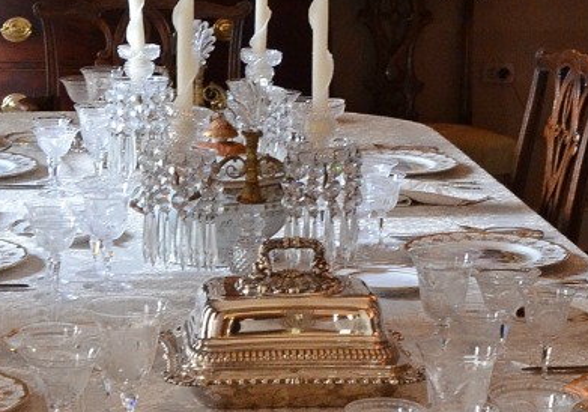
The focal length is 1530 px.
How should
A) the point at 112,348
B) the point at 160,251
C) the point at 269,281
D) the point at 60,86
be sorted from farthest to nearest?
1. the point at 60,86
2. the point at 160,251
3. the point at 269,281
4. the point at 112,348

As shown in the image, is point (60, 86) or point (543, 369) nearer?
point (543, 369)

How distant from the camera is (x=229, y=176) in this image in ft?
7.29

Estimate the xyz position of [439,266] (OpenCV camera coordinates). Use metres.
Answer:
(0.18, 0.07, 1.84)

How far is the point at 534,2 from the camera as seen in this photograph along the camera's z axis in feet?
18.0

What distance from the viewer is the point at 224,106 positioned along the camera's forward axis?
2906mm

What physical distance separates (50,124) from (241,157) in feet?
2.13

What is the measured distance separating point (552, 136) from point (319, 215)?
1.10 meters

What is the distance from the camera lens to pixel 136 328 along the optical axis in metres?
1.52

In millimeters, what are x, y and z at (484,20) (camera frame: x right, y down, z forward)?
(683, -664, 5500)

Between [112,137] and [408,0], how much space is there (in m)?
2.77

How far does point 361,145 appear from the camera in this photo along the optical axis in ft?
10.9

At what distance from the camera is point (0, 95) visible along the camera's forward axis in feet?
16.4

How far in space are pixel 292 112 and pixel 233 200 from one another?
1.09ft

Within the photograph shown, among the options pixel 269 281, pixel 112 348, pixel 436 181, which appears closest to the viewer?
pixel 112 348

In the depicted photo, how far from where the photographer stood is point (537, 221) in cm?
264

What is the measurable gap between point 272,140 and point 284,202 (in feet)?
1.36

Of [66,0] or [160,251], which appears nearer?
[160,251]

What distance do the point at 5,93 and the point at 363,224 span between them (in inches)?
106

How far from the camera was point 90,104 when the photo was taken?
9.33 ft

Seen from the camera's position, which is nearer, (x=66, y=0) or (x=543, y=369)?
(x=543, y=369)

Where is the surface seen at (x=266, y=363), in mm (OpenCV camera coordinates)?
(-30, 175, 1697)

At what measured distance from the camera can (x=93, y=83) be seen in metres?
2.90
